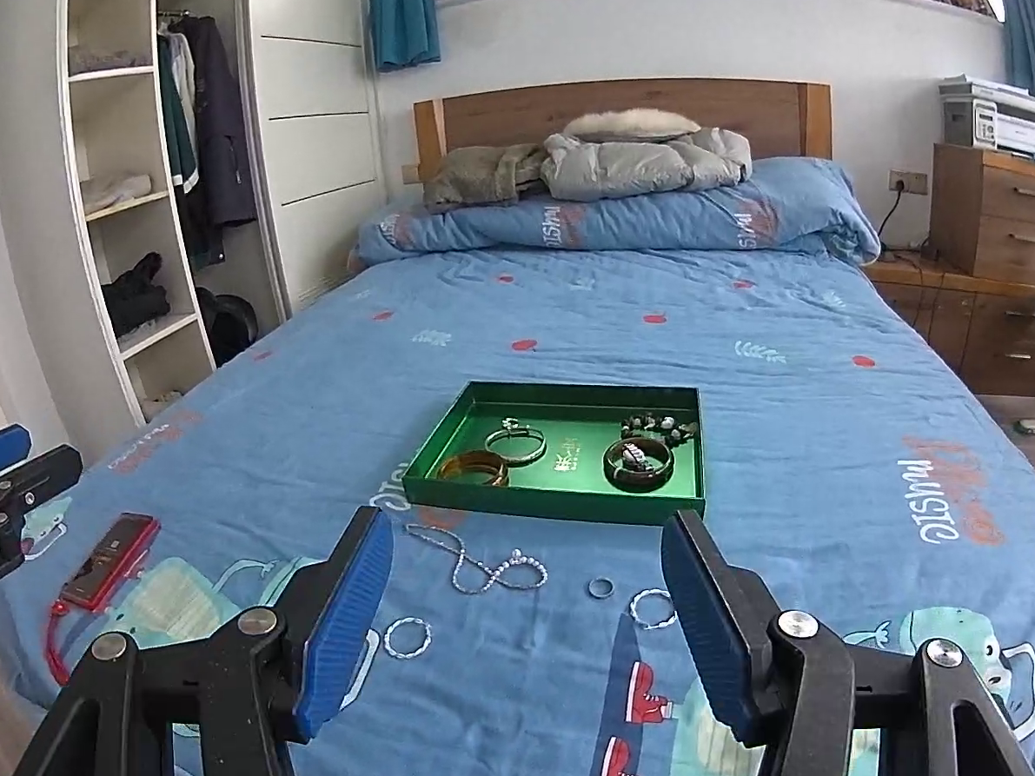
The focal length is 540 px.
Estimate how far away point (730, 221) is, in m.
1.350
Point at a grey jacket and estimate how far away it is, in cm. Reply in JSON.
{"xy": [646, 154], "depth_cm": 139.0}
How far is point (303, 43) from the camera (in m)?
1.519
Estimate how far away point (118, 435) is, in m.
1.114
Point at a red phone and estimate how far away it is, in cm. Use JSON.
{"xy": [109, 560], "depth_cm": 46.9}
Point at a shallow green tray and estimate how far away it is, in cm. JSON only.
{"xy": [559, 493], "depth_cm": 48.6}
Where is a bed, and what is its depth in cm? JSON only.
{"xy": [776, 393], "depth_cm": 68.5}
